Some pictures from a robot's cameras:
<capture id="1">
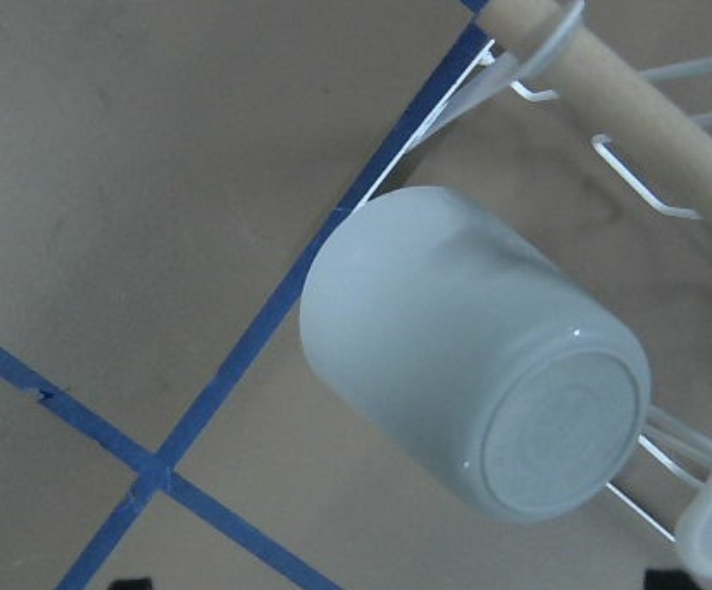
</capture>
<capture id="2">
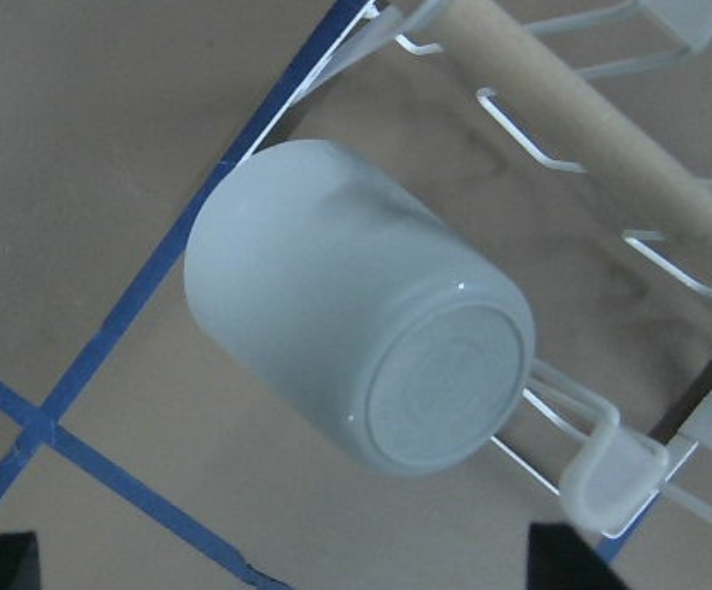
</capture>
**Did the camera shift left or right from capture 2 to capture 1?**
Left

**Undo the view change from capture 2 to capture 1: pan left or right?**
Right

